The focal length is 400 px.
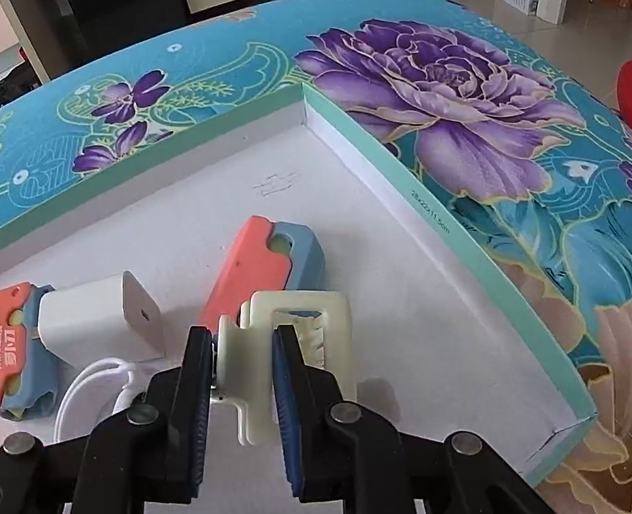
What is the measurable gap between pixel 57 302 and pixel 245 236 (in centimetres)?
8.7

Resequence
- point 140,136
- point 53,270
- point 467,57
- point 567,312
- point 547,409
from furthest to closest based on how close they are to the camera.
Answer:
point 467,57, point 140,136, point 53,270, point 567,312, point 547,409

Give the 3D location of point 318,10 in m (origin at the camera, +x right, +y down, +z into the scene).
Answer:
(0.013, -0.232, 0.329)

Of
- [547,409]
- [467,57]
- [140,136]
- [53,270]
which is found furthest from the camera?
[467,57]

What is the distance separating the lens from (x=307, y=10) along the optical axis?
33.1cm

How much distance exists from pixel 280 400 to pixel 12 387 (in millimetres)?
137

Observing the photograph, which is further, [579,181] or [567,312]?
[579,181]

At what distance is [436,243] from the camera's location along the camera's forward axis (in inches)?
7.20

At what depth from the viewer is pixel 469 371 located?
0.16 metres

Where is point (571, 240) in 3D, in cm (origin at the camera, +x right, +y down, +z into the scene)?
(14.0, -0.6, 18.5)

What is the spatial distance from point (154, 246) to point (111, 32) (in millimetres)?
1136

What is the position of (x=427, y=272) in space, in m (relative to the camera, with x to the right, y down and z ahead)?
(0.053, 0.008, 0.184)

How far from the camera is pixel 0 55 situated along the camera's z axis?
101.1cm

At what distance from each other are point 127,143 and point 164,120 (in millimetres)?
32

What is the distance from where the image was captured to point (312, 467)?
70 millimetres

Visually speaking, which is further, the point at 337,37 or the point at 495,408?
the point at 337,37

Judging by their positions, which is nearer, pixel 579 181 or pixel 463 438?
pixel 463 438

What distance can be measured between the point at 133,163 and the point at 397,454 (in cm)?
20.2

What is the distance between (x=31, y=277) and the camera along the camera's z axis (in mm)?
195

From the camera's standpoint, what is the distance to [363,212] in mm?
206

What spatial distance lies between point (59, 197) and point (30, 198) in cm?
6.9

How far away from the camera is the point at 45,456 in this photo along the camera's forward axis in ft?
0.20

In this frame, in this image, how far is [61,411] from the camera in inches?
5.25
